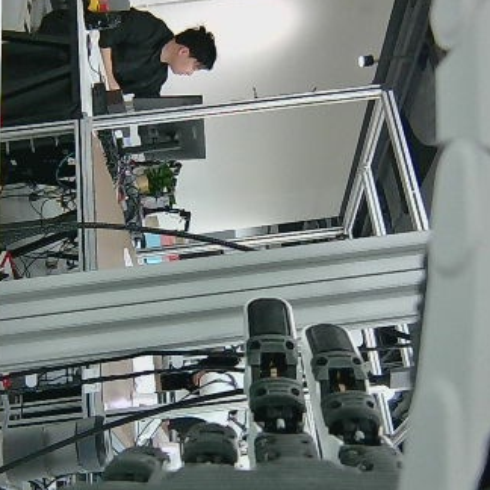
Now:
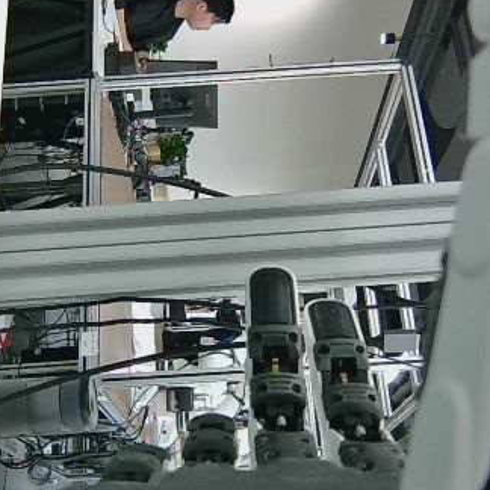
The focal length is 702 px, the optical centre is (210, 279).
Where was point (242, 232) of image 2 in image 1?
[245, 286]
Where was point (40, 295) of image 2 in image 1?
[59, 356]
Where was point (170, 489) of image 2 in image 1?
on the gripper
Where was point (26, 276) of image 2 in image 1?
[45, 338]
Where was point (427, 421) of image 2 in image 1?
on the gripper
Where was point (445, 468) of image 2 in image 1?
on the gripper
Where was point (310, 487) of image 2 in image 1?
on the gripper
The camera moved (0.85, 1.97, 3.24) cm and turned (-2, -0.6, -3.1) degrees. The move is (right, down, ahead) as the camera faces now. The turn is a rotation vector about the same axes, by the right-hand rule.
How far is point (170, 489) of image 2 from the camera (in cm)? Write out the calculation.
Match in image 1: it moves with the camera, so can't triangulate
Depth by eye ~ 9.2 cm
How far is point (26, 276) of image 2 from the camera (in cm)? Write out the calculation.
Match in image 1: (45, 338)
Lens distortion: small
With the camera's turn undone = (45, 338) rotated by (2, 0.6, 3.1) degrees = (51, 305)
Shift in y = 305 - 276 = 29 px
Pixels from centre = 305 - 279 = 26 px
Depth = (focal length * move down - pixels from centre * move ahead) / shift = (702 * 1.97 - 26 * 3.24) / 29 = (1382.94 - 84.24) / 29 = 1298.7 / 29 = 44.8 cm
